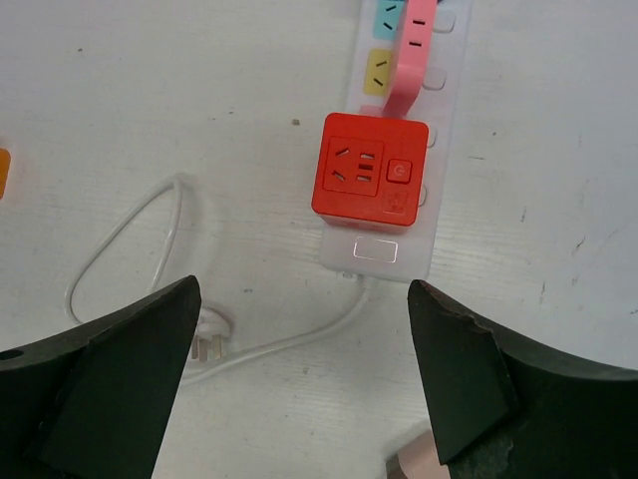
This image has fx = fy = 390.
With y growing downward, would a filter keeping objects whose y is greater than the y of the white power strip keep the pink adapter?
=> no
In a top-to-bottom list of what's in the photo, would the pink adapter be placed ahead of the white power strip?
=> yes
Which gripper side, right or left, should face the pink adapter for a sideways push, as the camera sees it?
=> right
